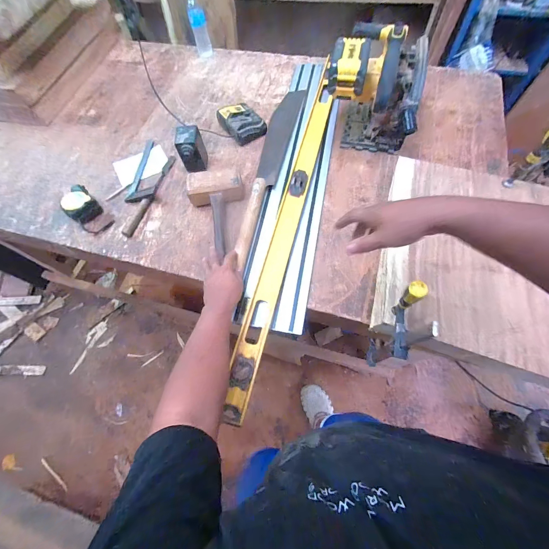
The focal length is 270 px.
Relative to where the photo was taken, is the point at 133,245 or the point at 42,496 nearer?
the point at 133,245

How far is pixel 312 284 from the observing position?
63.9 cm

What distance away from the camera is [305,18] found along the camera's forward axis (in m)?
1.841

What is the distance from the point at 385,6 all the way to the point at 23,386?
290.8 cm

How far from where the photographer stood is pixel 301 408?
129.6cm

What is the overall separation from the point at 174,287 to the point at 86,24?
3.892 ft

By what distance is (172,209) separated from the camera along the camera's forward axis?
2.515ft

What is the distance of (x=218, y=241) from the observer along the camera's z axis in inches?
25.92

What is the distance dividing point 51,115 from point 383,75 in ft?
3.574

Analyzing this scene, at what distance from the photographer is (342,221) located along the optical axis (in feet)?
1.420

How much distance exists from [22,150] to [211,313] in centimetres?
98.4

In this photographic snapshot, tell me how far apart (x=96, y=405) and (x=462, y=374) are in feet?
6.057

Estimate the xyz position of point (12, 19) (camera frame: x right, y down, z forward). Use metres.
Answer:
(-0.746, -0.726, 0.766)

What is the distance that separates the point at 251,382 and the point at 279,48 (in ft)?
7.962

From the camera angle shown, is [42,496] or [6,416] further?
[6,416]

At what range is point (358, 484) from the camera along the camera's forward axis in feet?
0.745

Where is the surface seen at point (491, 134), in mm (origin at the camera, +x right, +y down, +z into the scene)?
(635, -409, 787)

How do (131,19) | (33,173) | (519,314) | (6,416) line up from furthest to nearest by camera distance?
(131,19) > (6,416) > (33,173) > (519,314)

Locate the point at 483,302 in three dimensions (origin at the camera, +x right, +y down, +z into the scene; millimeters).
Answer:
(410, 56, 528)

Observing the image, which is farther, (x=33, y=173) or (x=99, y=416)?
(x=99, y=416)

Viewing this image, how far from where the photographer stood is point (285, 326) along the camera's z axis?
1.960ft

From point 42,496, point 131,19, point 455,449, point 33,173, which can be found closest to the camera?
point 455,449

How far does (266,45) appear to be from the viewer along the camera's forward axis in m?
2.019
